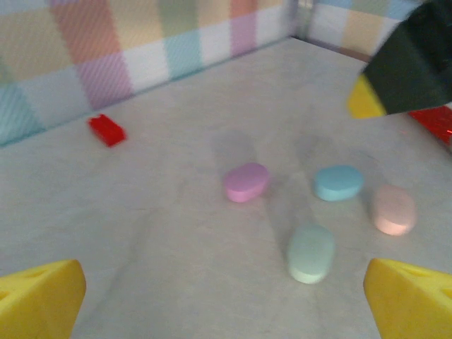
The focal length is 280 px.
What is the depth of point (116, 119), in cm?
48.4
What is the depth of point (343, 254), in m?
0.288
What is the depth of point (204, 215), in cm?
32.9
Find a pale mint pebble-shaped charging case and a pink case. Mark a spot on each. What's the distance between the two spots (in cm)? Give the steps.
Pale mint pebble-shaped charging case: at (311, 245), depth ≈ 27.6 cm
Pink case: at (245, 183), depth ≈ 33.1 cm
Offset in the image plane ≈ 8.6 cm
Depth offset = 33.1 − 27.6 = 5.5 cm
Distance = √(offset in the image plane² + depth offset²) = √(8.6² + 5.5²) = 10.2 cm
